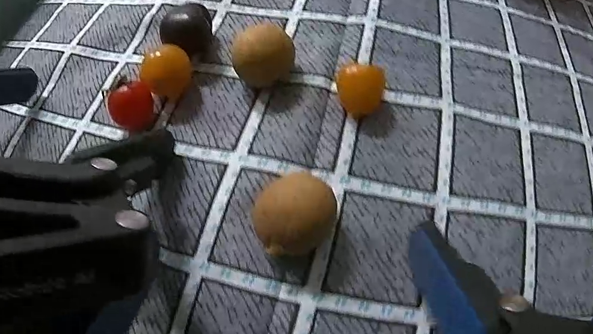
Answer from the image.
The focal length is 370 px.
The dark round fruit at (187, 24): which way does the tan round fruit at (293, 215) have to move to get there, right or left?
Left
In the picture, does the path from the dark round fruit at (187, 24) to the tan round fruit at (293, 215) go down or up?
Down
Is the tan round fruit at (293, 215) too wide for the robot's fingers, which open to 40 millimeters? Write 1 for yes and 0 for no.
0
Destination is the dark round fruit at (187, 24). Moving the tan round fruit at (293, 215) there: closer to the camera or farther from the camera?
Farther
